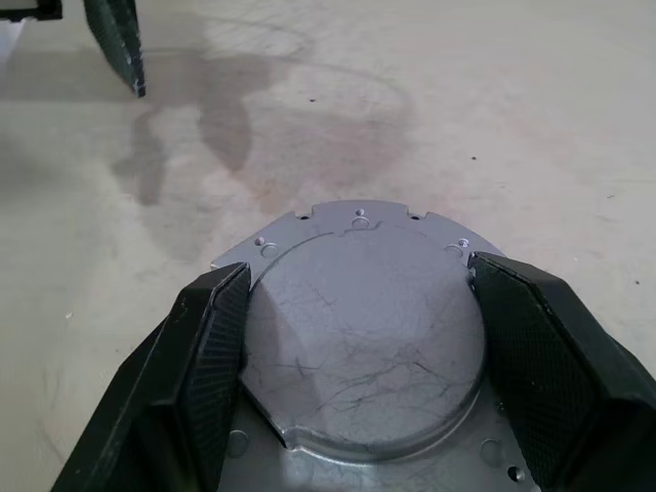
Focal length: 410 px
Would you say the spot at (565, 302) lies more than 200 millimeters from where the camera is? no
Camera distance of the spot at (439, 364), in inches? about 3.3 inches
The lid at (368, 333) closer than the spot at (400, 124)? yes
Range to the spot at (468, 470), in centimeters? about 7.5 centimeters
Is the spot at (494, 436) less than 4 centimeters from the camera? no
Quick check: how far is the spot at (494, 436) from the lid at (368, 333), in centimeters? about 3.2 centimeters
